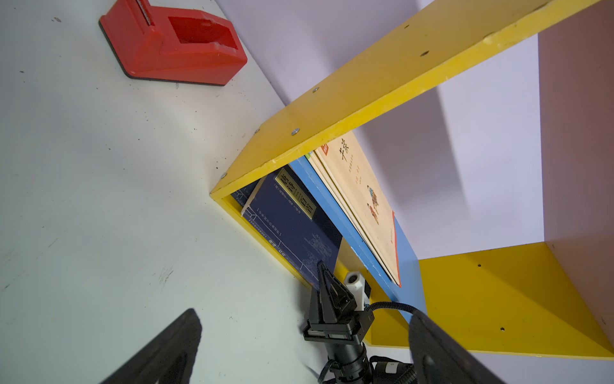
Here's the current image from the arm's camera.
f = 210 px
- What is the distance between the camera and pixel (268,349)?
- Pixel (268,349) sits about 298 mm away.
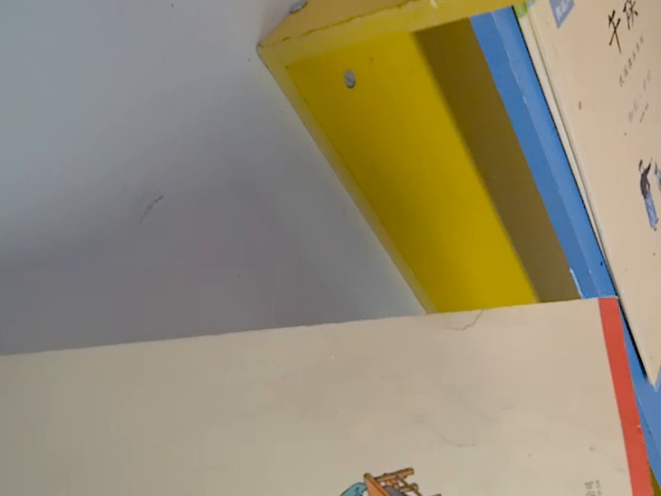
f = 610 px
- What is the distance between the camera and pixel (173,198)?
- Pixel (173,198) sits about 316 mm away.
